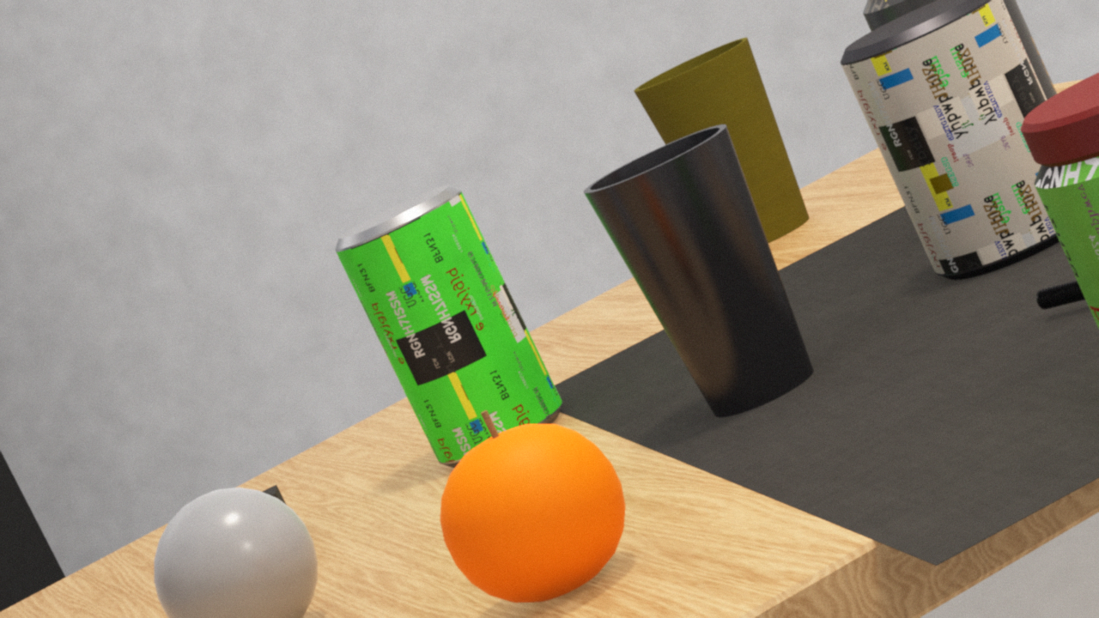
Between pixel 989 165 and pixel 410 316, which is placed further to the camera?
pixel 410 316

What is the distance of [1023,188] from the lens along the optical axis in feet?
3.694

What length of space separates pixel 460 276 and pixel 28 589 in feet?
7.770

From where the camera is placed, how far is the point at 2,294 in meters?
3.804

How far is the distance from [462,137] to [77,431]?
0.709 metres

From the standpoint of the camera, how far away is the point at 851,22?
3598 millimetres

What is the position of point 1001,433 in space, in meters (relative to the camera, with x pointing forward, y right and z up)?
(0.889, 0.151, -0.042)

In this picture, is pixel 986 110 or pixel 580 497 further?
pixel 986 110

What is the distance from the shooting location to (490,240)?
3.712 metres

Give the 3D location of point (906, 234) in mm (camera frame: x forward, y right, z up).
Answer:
(1315, 176, 37)

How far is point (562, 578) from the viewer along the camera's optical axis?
0.929 m

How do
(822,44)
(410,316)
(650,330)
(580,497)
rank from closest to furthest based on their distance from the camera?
(580,497) → (410,316) → (650,330) → (822,44)

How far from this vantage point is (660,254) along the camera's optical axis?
108.3 cm

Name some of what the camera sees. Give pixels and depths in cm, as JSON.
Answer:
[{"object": "bolt", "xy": [1059, 295], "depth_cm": 100.2}, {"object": "cup", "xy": [706, 269], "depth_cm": 108.1}]

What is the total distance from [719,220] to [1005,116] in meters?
0.138

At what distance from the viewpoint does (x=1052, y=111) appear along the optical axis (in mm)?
845

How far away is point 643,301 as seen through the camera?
58.54 inches

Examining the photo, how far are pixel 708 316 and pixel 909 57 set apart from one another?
0.142 metres
